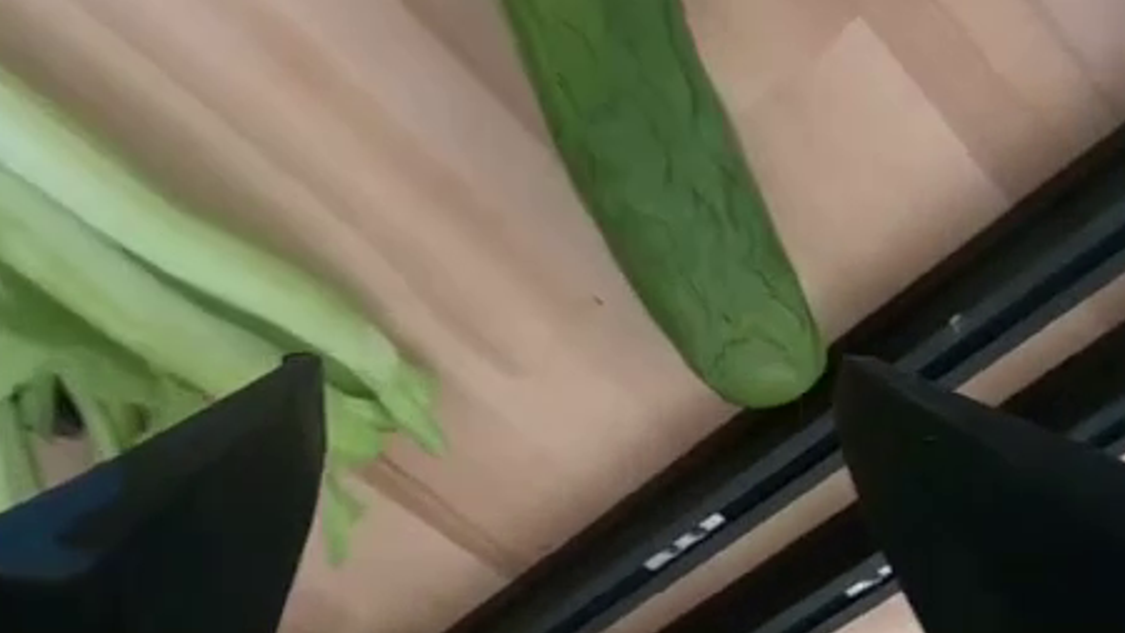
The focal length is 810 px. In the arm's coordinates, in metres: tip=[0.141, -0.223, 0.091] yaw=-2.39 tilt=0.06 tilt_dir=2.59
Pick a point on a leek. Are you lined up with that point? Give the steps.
Leek: at (21, 221)
Spot straight below the gripper: (556, 160)
Offset right in the image ~ -0.114 m
Offset up in the image ~ -0.002 m
Image right, in the arm's axes = (cos(yaw), sin(yaw)) = (cos(-2.39), sin(-2.39)) = (-0.731, -0.683)
Image up, in the arm's axes = (-sin(yaw), cos(yaw)) = (0.683, -0.731)
Move = offset right * image right + offset up * image up = -0.114 * (-0.731, -0.683) + (-0.002) * (0.683, -0.731) = (0.082, 0.079) m
Target = tip + move = (0.141, -0.223) + (0.082, 0.079) = (0.223, -0.144) m
Distance to move = sqrt(0.082**2 + 0.079**2) = 0.114 m
Lined up (within 0.02 m)? 0.114 >= 0.02, so no
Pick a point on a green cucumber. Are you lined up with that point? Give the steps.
Green cucumber: at (636, 91)
Spot straight below the gripper: (556, 160)
Offset right in the image ~ 0.013 m
Offset up in the image ~ 0.025 m
Image right, in the arm's axes = (cos(yaw), sin(yaw)) = (cos(-2.39), sin(-2.39)) = (-0.731, -0.683)
Image up, in the arm's axes = (-sin(yaw), cos(yaw)) = (0.683, -0.731)
Move = offset right * image right + offset up * image up = 0.013 * (-0.731, -0.683) + 0.025 * (0.683, -0.731) = (0.008, -0.027) m
Target = tip + move = (0.141, -0.223) + (0.008, -0.027) = (0.149, -0.250) m
Distance to move = sqrt(0.008**2 + (-0.027)**2) = 0.028 m
Lined up (within 0.02 m)? 0.028 >= 0.02, so no
